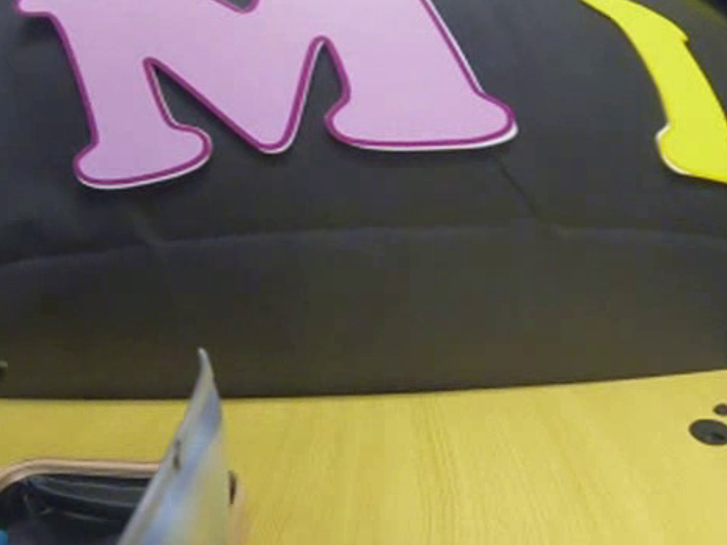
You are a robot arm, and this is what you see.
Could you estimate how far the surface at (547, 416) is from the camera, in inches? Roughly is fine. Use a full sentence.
In this image, the depth of the surface at (547, 416) is roughly 18 in.

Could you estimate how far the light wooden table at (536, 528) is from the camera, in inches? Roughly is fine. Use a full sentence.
In this image, the depth of the light wooden table at (536, 528) is roughly 12 in.

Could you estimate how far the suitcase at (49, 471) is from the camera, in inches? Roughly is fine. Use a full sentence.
In this image, the depth of the suitcase at (49, 471) is roughly 12 in.

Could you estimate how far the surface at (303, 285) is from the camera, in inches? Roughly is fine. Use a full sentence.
In this image, the depth of the surface at (303, 285) is roughly 17 in.

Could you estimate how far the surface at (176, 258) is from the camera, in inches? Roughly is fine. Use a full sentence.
In this image, the depth of the surface at (176, 258) is roughly 17 in.

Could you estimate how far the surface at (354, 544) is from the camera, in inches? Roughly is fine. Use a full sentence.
In this image, the depth of the surface at (354, 544) is roughly 12 in.

